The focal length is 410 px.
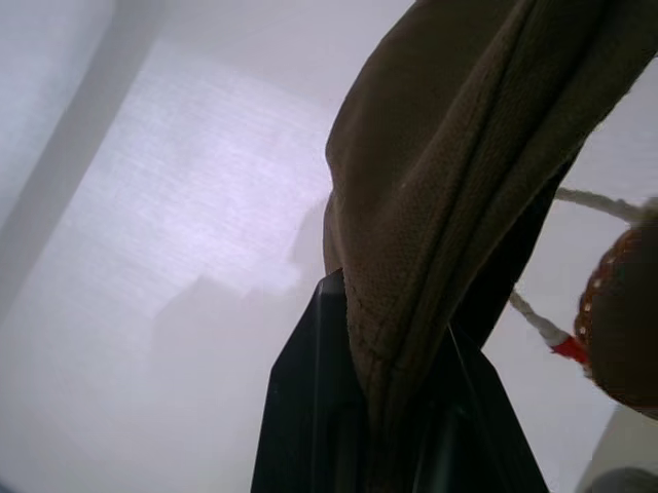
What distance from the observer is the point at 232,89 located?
50.7 centimetres

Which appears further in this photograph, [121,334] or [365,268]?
[121,334]

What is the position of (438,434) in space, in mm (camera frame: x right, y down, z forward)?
(17, 28, 61)

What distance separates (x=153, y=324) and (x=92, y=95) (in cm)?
30.5

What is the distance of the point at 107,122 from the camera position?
0.514 m

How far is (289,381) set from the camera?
6.2cm

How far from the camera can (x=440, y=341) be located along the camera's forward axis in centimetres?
6.3

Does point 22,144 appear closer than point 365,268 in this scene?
No

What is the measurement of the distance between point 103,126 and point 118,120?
0.071 ft

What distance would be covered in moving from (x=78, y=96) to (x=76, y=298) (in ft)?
0.860

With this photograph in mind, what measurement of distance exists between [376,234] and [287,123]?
18.24 inches

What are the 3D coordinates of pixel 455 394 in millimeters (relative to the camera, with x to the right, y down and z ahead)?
(19, 22, 61)

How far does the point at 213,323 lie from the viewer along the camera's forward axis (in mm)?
515

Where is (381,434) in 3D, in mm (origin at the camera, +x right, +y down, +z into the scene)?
(8, 29, 63)

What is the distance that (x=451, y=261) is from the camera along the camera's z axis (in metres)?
0.060

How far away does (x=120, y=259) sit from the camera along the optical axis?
520 mm

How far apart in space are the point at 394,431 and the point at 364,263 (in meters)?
0.027

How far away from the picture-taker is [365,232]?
7.3cm

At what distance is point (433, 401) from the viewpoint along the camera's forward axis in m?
0.061

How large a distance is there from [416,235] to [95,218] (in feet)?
1.829
